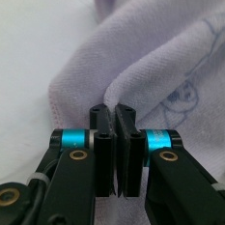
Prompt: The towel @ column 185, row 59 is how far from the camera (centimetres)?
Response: 11.4 cm

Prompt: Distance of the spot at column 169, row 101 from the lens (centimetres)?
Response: 12.4 cm

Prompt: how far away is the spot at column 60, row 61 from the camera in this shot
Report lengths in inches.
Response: 5.8 in

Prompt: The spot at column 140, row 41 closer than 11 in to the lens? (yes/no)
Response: yes

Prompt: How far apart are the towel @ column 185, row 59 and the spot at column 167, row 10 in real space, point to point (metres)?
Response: 0.030 m

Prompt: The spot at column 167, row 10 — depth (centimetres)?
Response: 11.8 cm

